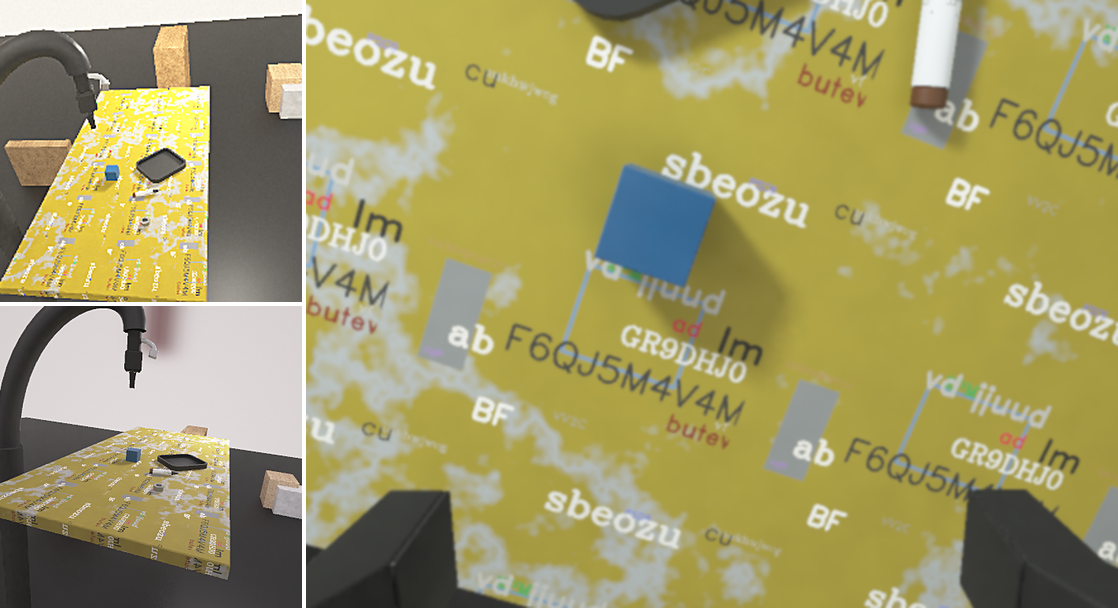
1. What depth does the camera see pixel <462, 483> at? In cm, please. Leave out the unit.
36.9
2. please estimate depth for the marker at <935, 52>
In cm, please. Leave out the unit.
31.6
3. How much distance separates the camera from pixel <650, 364>? In cm, please. Leave out the unit.
35.9
4. What's the depth of pixel <853, 279> in this frame? In cm, please. Leave out the unit.
35.3
5. I need to know: is pixel <853, 334> nearer the camera than the cube at <656, 224> is? Reply YES or NO.
NO.
6. How far is pixel <925, 585> from me, looking through this camera? In cm, please. Leave out the unit.
39.1
